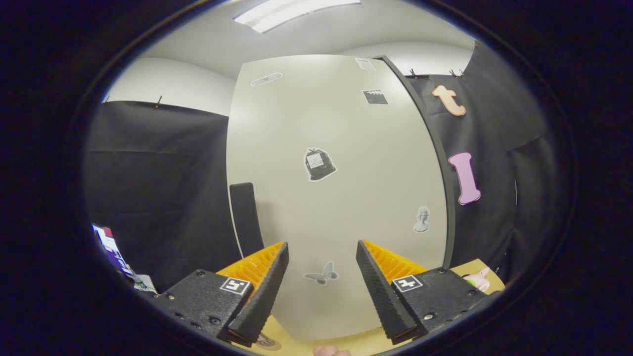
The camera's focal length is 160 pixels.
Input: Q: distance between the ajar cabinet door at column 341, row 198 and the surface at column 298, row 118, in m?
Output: 0.195 metres
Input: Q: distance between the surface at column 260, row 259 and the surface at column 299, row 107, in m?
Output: 0.309 metres
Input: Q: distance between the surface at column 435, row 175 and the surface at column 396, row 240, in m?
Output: 0.161 metres
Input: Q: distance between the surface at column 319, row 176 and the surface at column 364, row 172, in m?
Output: 0.078 metres
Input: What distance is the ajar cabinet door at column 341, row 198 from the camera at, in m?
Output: 0.265 metres
